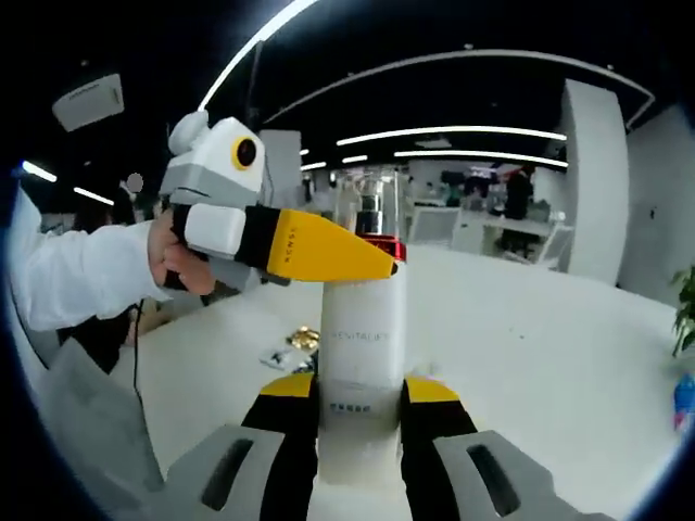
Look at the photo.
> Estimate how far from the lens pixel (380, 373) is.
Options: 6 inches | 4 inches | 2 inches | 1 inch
4 inches
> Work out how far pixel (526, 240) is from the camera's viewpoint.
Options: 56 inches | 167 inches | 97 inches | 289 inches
97 inches
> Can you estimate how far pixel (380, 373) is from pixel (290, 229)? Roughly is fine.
3 inches
